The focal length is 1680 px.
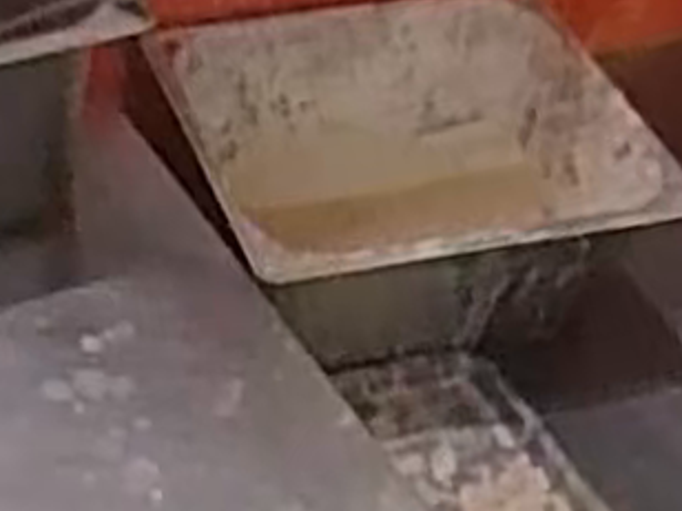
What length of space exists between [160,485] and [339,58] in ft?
1.689

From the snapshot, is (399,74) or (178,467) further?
(399,74)

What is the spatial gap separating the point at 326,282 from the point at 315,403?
0.206m

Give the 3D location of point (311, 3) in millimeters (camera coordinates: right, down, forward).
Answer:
(-23, -194, 1297)

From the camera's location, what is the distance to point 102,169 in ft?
3.640

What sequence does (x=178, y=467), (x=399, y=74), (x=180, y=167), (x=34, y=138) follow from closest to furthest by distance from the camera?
(x=178, y=467)
(x=34, y=138)
(x=180, y=167)
(x=399, y=74)

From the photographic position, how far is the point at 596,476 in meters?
1.197

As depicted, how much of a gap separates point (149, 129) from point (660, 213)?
35.0 centimetres

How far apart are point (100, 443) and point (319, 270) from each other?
25.7 centimetres

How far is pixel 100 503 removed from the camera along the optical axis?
2.712ft

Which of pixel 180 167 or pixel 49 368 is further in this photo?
pixel 180 167

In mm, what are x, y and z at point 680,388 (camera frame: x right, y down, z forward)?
(243, 96, 1250)

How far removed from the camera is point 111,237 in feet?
3.651

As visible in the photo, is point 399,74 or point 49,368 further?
point 399,74

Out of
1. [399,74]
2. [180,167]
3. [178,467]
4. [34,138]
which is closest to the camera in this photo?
[178,467]

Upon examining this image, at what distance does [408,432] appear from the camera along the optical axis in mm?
1184

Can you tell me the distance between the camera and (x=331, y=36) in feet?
4.174

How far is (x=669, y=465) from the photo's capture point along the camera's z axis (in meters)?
1.221

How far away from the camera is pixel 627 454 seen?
1.214 m

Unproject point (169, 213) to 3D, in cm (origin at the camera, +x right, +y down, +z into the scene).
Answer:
(-11.2, -2.8, 109.8)

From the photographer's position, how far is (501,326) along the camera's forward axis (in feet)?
3.938

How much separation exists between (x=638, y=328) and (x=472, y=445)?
179 mm

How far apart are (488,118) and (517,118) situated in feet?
0.074
